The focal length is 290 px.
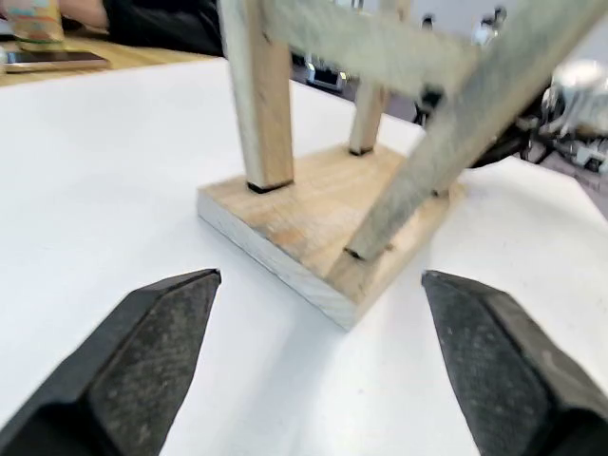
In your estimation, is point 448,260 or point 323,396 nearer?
point 323,396

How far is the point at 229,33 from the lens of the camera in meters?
0.157

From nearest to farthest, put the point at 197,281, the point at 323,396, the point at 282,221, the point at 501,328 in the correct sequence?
the point at 501,328 → the point at 197,281 → the point at 323,396 → the point at 282,221

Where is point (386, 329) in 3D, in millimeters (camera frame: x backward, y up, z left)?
(-177, -49, -46)

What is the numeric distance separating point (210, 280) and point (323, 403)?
0.086 metres

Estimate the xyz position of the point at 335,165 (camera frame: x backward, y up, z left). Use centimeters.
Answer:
(-29.1, 8.5, -2.4)

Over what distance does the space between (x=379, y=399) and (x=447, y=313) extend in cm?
8.4

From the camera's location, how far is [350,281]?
167mm

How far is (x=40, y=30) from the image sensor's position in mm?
436

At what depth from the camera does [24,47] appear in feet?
1.379

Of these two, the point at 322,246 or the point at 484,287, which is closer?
the point at 484,287

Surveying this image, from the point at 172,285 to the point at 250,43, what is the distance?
14.5cm

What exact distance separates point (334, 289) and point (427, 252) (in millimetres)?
122

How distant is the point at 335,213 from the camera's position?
0.223m

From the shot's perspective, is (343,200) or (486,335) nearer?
(486,335)

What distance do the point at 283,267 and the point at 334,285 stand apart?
0.121ft

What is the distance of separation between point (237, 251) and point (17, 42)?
56.9cm

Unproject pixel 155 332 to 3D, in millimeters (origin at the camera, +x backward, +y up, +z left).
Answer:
(-63, -18, 34)

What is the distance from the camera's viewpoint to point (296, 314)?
17.0 centimetres

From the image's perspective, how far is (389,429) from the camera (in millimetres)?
135

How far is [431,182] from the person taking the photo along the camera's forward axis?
4.89 inches

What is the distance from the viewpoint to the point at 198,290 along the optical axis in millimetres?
83

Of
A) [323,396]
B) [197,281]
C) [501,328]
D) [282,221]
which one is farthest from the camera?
[282,221]
